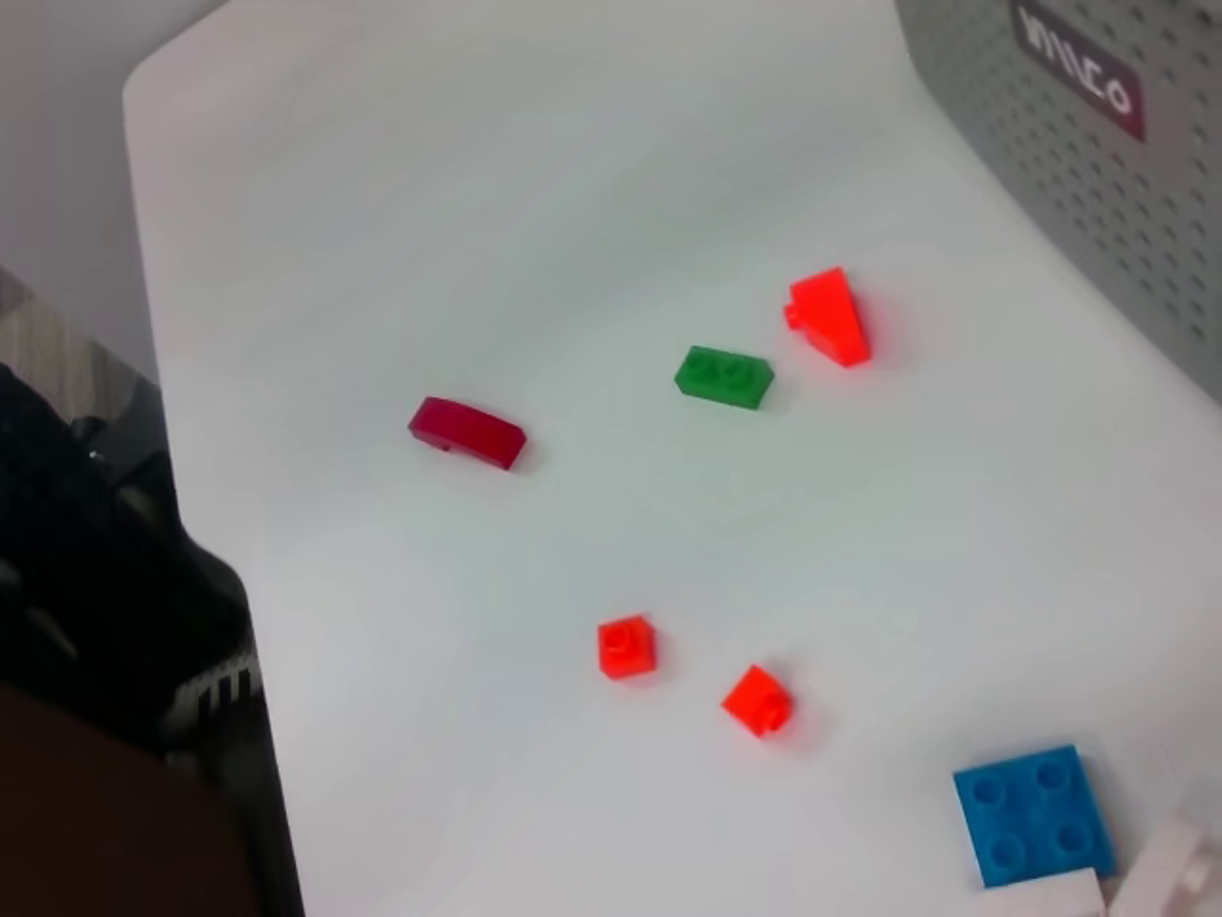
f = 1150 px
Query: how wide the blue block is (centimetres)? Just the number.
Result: 3.0
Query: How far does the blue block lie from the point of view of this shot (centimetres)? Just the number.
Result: 28.9
